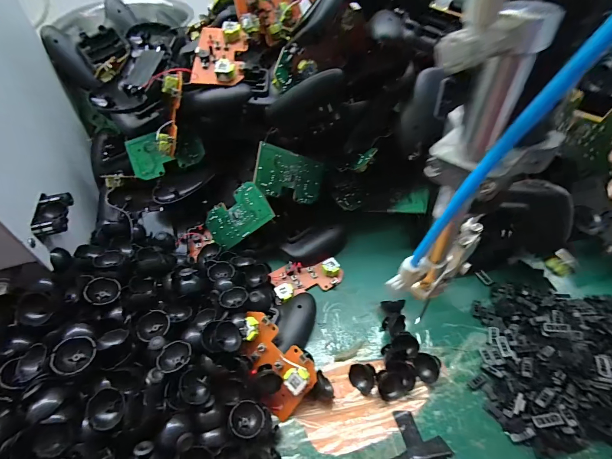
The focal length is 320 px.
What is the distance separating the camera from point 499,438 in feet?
0.893

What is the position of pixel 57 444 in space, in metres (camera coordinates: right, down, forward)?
(-0.174, 0.151, 0.223)

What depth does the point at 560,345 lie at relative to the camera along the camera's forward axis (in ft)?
1.027

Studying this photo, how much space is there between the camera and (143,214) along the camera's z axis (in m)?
0.415

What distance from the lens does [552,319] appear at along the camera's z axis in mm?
332

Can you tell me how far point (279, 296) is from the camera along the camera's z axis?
1.164 feet

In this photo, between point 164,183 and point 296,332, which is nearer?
point 296,332

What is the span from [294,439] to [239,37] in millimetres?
425

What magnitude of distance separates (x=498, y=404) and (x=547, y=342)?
0.090 meters

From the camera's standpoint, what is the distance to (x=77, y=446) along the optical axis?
227 millimetres

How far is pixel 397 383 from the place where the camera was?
295 mm

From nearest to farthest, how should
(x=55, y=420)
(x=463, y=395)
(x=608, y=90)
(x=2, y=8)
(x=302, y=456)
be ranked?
(x=55, y=420)
(x=302, y=456)
(x=463, y=395)
(x=2, y=8)
(x=608, y=90)

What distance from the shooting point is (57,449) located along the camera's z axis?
222 millimetres

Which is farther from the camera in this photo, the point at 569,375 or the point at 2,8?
the point at 2,8

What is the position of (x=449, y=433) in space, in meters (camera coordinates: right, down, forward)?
(0.125, 0.178, 0.278)

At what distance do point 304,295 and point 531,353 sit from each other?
9.09 inches

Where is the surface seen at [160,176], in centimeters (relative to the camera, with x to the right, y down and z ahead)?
(-18.4, -6.7, 40.1)

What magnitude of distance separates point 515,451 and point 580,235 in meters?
0.270

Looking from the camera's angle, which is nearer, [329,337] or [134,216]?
[329,337]

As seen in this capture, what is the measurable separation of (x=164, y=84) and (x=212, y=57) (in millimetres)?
63

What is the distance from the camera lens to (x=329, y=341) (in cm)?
33.5

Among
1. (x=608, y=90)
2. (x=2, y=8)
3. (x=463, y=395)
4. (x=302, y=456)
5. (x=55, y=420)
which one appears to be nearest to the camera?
(x=55, y=420)

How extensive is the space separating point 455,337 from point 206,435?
0.839 ft
